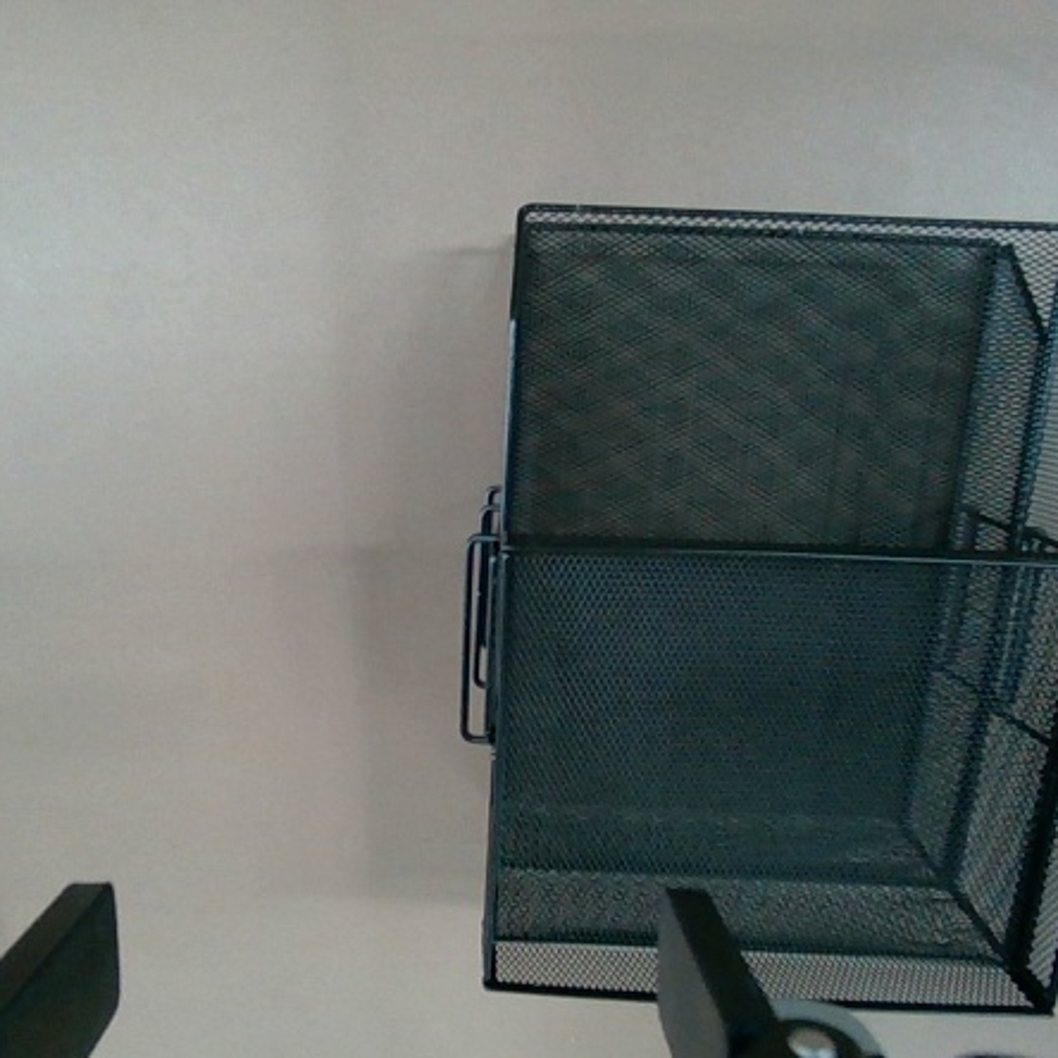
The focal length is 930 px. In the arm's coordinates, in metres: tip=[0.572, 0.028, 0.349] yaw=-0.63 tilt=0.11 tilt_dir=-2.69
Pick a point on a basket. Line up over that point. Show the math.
Basket: pixel (799, 618)
Going straight down, the gripper lands at: (464, 551)
Error right in the picture: about 0.183 m
Error up in the picture: about -0.036 m
Picture right, in the arm's axes = (cos(yaw), sin(yaw)) = (cos(-0.63), sin(-0.63)) = (0.808, -0.589)
Picture up, in the arm's axes = (-sin(yaw), cos(yaw)) = (0.589, 0.808)
Move = error right * picture right + error up * picture up = 0.183 * (0.808, -0.589) + (-0.036) * (0.589, 0.808) = (0.127, -0.137) m
Goal = tip + move = (0.572, 0.028) + (0.127, -0.137) = (0.699, -0.109) m
Distance to move = sqrt(0.127^2 + (-0.137)^2) = 0.187 m
Lined up before moving (within 0.02 m)? 0.187 >= 0.02, so no
